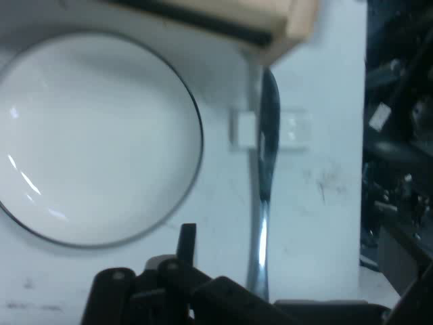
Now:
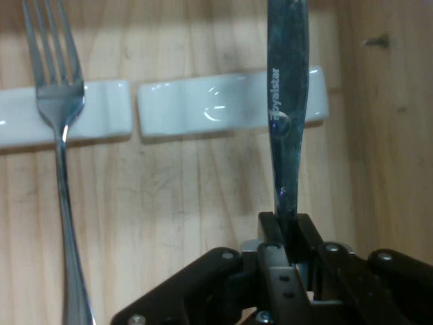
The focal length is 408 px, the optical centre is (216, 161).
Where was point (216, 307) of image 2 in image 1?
out of view
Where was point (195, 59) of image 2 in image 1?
out of view
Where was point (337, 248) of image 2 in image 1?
on the gripper
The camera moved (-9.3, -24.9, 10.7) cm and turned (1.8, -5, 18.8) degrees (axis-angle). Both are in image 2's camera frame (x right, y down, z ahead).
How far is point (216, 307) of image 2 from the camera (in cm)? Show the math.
In image 1: out of view, so can't triangulate
Depth by eye: about 13.0 cm
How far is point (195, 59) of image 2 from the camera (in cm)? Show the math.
In image 1: out of view, so can't triangulate
Depth by eye: about 25.0 cm
